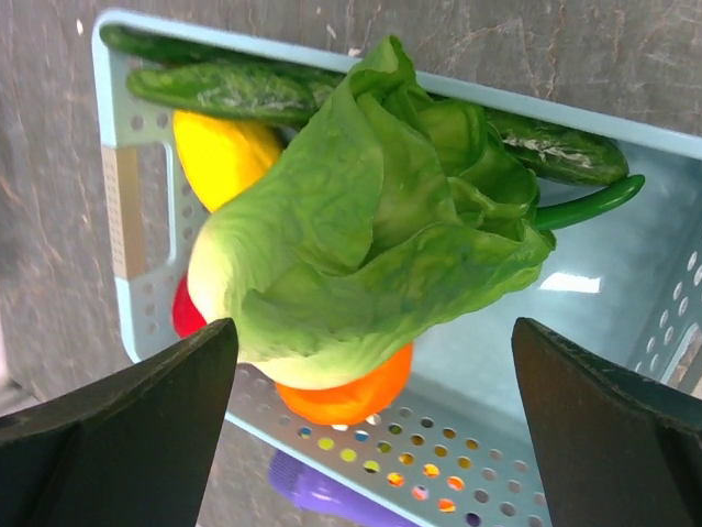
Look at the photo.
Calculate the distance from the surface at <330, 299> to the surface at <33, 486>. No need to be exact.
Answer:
The estimated distance from the surface at <33, 486> to the surface at <330, 299> is 90 mm.
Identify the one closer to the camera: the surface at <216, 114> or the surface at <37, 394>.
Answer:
Comparing the surface at <216, 114> with the surface at <37, 394>, the nearer to the camera is the surface at <216, 114>.
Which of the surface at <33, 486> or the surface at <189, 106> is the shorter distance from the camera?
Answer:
Of the surface at <33, 486> and the surface at <189, 106>, the one in front from the camera's view is the surface at <33, 486>.
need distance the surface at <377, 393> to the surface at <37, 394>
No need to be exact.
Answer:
In the real scene, the surface at <377, 393> and the surface at <37, 394> are separated by 545 mm, point to point.
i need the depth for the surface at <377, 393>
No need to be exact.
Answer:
The camera depth at the surface at <377, 393> is 255 mm.
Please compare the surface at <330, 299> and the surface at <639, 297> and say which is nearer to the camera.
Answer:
The surface at <330, 299> and the surface at <639, 297> differ in depth, and the closer of them is the surface at <330, 299>.
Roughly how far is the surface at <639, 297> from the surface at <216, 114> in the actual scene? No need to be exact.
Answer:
The real-world distance between the surface at <639, 297> and the surface at <216, 114> is approximately 222 mm.
